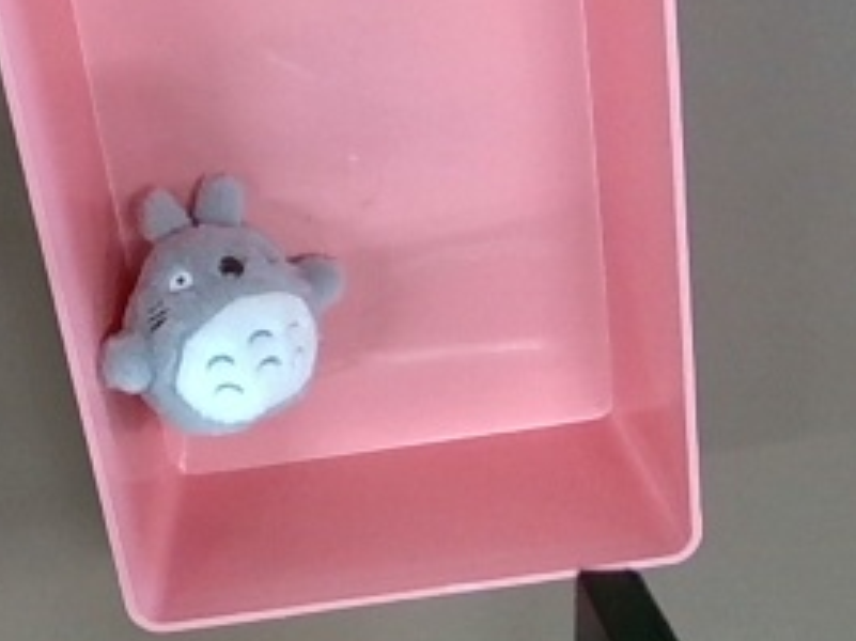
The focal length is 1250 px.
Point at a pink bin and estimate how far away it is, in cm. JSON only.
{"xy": [395, 17], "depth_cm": 53.9}
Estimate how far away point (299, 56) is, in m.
0.54
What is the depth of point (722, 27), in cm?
54.1
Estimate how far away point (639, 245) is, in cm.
51.8
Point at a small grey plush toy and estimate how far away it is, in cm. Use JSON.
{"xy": [216, 344], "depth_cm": 50.8}
